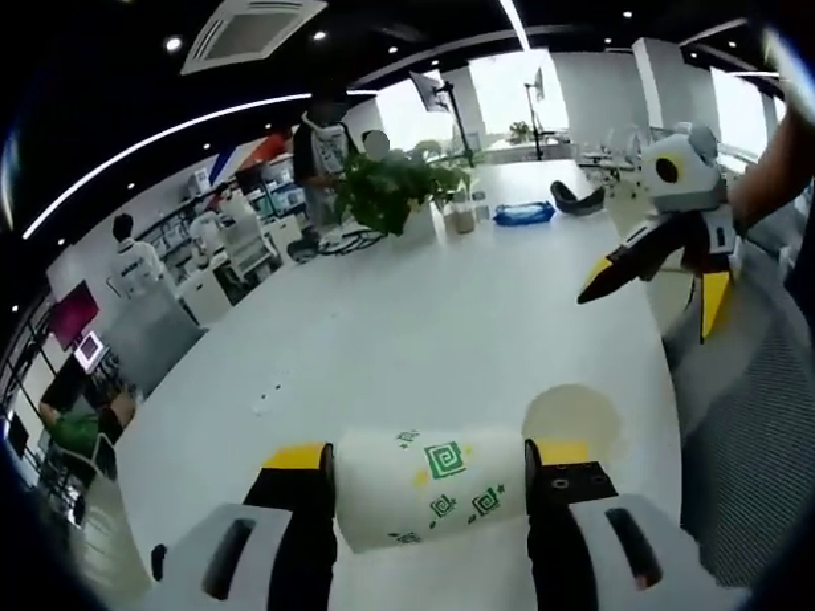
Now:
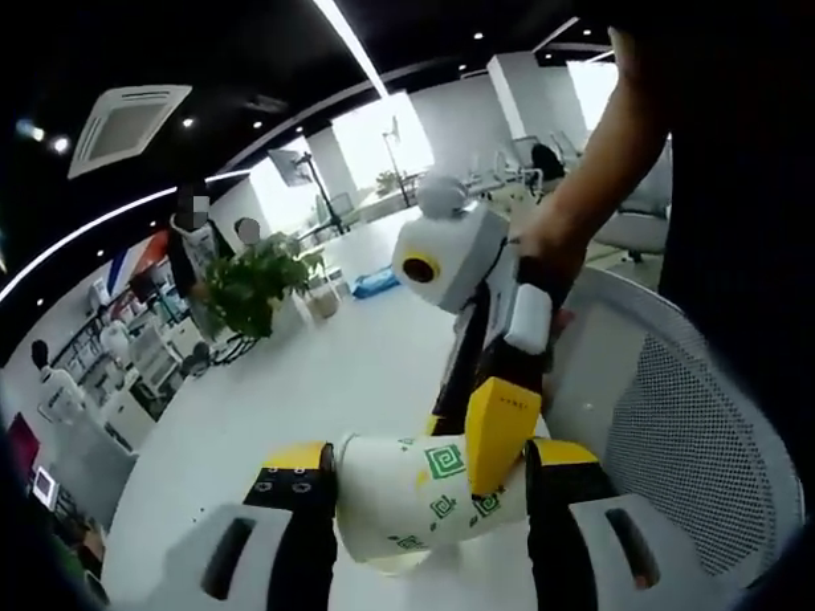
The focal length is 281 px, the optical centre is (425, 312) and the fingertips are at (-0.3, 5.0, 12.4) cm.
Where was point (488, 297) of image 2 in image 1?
[703, 226]
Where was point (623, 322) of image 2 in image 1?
[756, 305]
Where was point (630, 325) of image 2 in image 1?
[760, 308]
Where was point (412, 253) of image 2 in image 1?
[666, 155]
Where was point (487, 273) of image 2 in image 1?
[711, 208]
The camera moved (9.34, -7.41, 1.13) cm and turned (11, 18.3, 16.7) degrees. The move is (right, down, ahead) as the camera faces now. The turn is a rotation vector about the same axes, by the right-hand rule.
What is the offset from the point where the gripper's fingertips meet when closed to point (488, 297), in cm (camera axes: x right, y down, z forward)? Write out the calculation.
In image 1: (703, 226)
Lens distortion: too large to triangulate
Depth by eye ≈ 19.6 cm
Right of the camera = (x − centre x) × depth ÷ focal length = (488 − 425) × 19.6 ÷ 281 = 4.4 cm
Down from the camera = (y − centre y) × depth ÷ focal length = (297 − 312) × 19.6 ÷ 281 = -1.0 cm
Offset = (right, down, depth) − fingertips = (4.4, -1.0, 19.6) − (-0.3, 5.0, 12.4) = (4.7, -6.0, 7.2) cm
Would the fingertips close on that exact spot? no
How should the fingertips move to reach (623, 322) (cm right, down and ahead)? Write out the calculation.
In image 1: (756, 305)
Lens distortion: too large to triangulate
Depth by eye ≈ 23.1 cm
Right of the camera ≈ 19.8 cm
Down from the camera ≈ 1.0 cm
Offset = (right, down, depth) − fingertips = (19.8, 1.0, 23.1) − (-0.3, 5.0, 12.4) = (20.1, -4.0, 10.7) cm
Would the fingertips close on that exact spot? no
